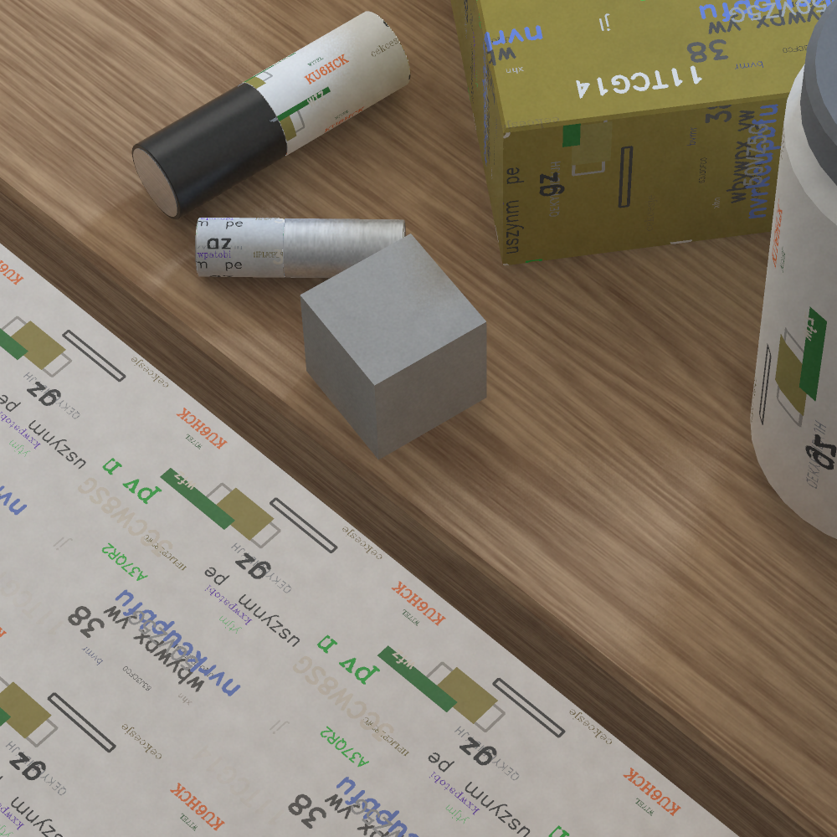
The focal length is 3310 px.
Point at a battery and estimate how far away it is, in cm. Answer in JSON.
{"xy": [289, 245], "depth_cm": 79.2}
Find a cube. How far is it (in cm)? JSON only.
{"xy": [394, 346], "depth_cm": 75.3}
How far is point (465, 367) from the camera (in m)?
0.766
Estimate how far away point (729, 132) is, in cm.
77.2
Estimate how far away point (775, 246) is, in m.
0.704
